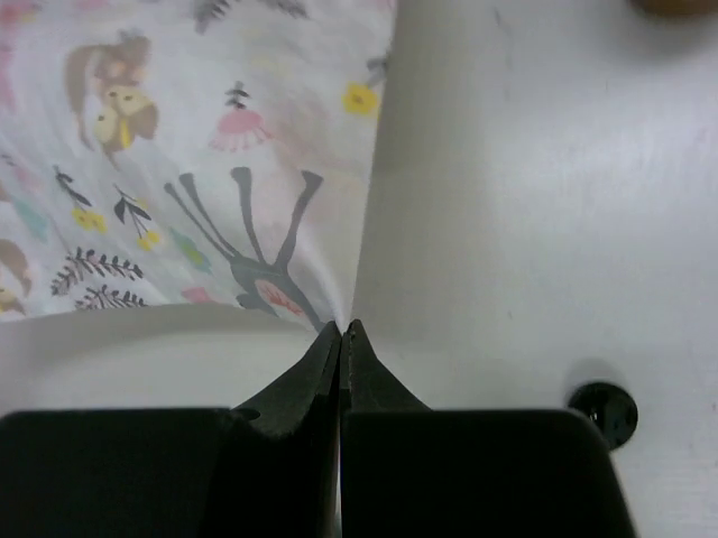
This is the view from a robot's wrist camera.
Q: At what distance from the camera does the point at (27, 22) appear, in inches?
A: 8.4
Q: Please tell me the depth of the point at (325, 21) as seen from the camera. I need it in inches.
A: 7.3
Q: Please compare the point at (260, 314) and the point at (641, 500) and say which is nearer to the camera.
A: point at (641, 500)
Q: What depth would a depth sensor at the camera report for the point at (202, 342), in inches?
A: 17.0
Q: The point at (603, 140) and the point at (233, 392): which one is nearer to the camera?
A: point at (603, 140)
